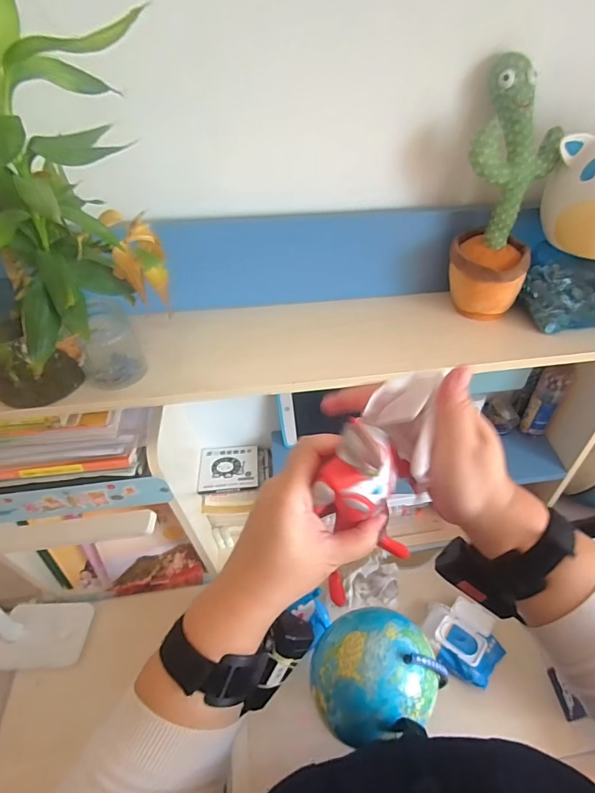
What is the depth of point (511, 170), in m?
0.532
